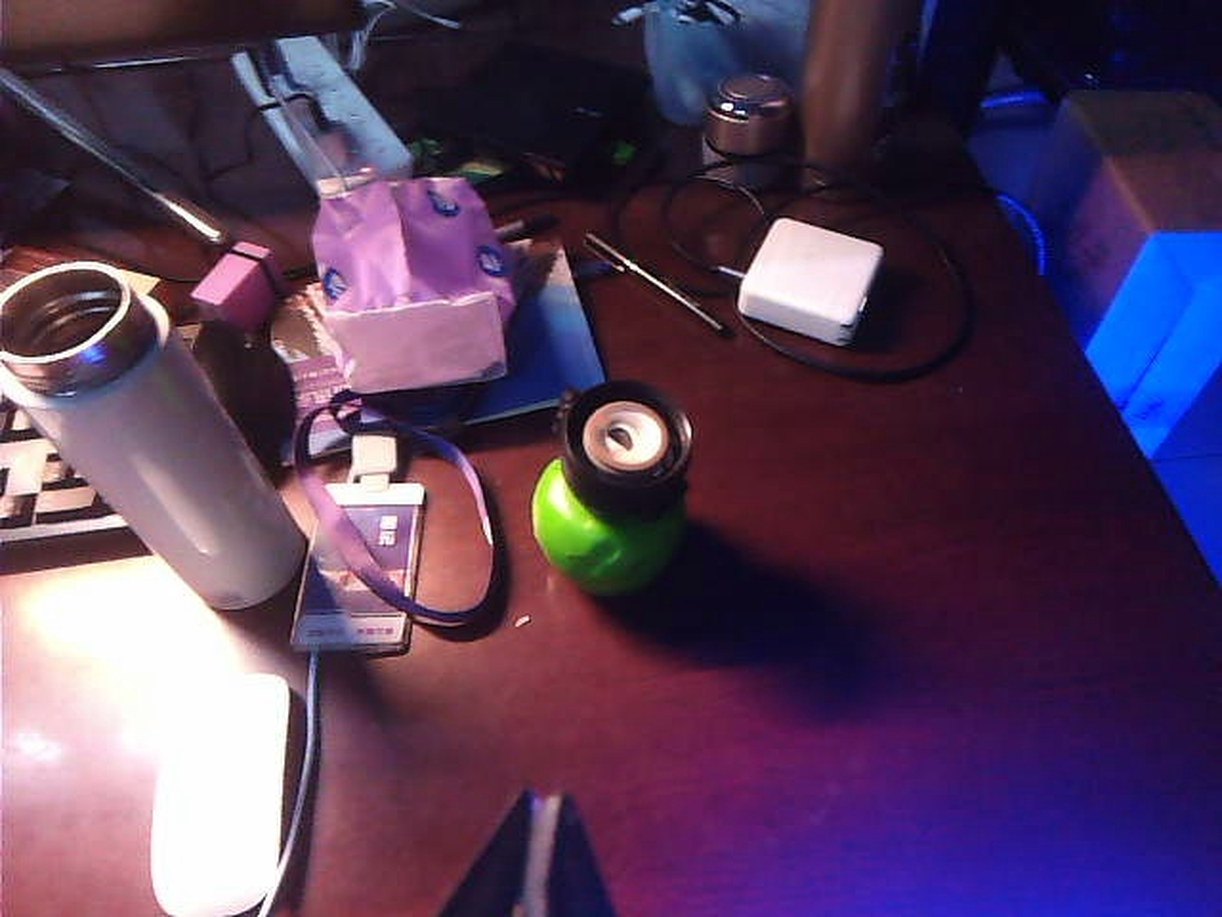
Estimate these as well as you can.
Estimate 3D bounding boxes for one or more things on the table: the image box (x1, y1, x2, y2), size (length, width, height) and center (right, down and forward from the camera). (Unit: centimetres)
1. green bottle: [531, 380, 691, 596], [7.9, 6.7, 11.5], [0.2, 2.9, 44.4] cm
2. white power adapter: [737, 218, 882, 346], [8.0, 7.9, 3.1], [13.6, -11.7, 59.4] cm

